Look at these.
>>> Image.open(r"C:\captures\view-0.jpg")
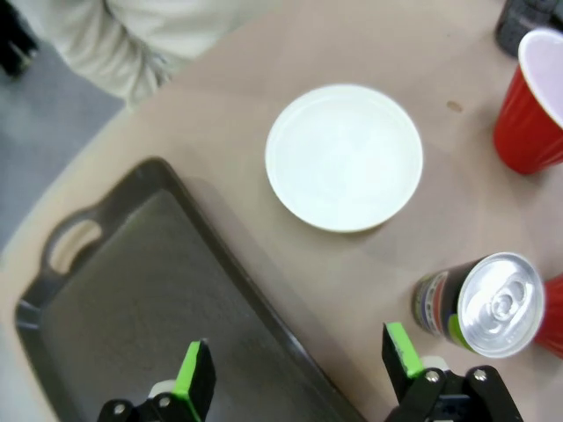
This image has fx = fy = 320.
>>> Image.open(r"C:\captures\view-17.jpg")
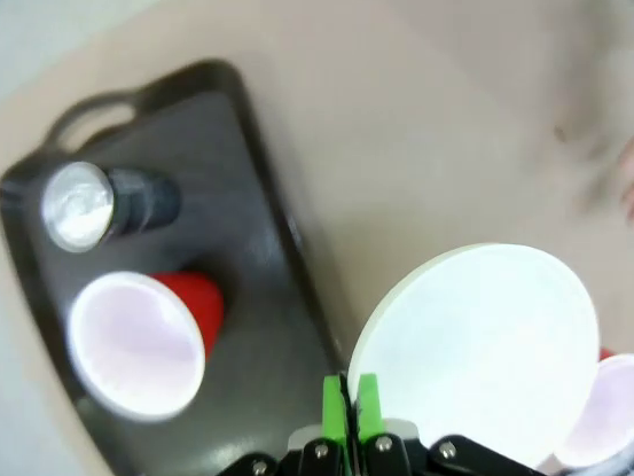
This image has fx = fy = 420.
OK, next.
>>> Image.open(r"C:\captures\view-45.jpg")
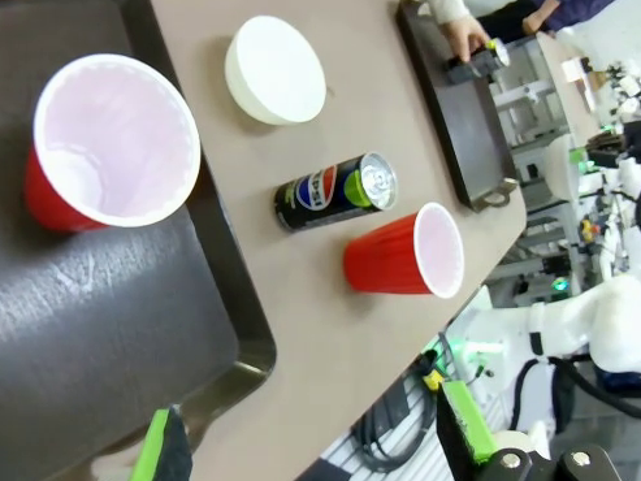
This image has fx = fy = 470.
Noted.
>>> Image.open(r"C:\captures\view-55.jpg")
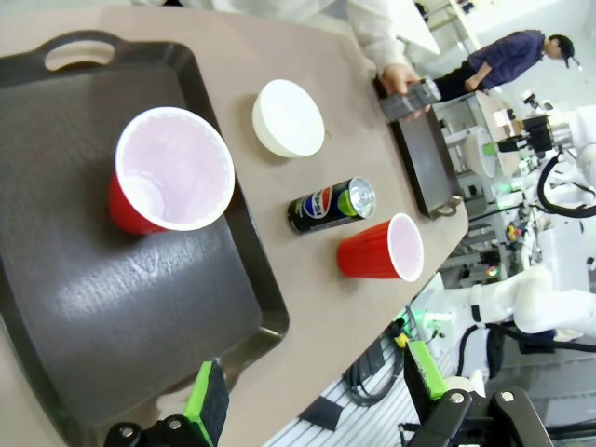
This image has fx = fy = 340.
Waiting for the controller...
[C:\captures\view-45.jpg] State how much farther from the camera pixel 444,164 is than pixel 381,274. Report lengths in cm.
27.9

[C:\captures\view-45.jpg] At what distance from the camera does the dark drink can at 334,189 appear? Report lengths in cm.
41.1

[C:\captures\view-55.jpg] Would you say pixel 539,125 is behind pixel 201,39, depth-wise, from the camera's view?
yes

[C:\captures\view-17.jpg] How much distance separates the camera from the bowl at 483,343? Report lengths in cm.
15.7

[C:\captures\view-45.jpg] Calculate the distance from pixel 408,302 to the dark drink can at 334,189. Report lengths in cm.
25.0

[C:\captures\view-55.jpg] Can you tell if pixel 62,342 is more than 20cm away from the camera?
yes

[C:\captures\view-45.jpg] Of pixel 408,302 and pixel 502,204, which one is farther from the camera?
pixel 502,204

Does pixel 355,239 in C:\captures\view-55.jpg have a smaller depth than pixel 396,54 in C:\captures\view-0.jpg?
no

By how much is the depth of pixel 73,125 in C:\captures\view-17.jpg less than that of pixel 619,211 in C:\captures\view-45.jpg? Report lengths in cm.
200.8

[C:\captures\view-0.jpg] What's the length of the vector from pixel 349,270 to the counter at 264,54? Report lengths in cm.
21.8

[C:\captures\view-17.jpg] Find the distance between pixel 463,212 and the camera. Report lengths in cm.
33.0

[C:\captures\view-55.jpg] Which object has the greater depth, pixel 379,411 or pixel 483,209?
pixel 483,209

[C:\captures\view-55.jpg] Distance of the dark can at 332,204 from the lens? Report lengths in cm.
40.8

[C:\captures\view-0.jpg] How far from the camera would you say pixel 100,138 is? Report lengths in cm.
29.6

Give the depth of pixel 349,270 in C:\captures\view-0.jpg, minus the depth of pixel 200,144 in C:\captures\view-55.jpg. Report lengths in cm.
-4.0

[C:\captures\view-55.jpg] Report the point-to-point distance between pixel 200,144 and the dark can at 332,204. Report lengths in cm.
18.6

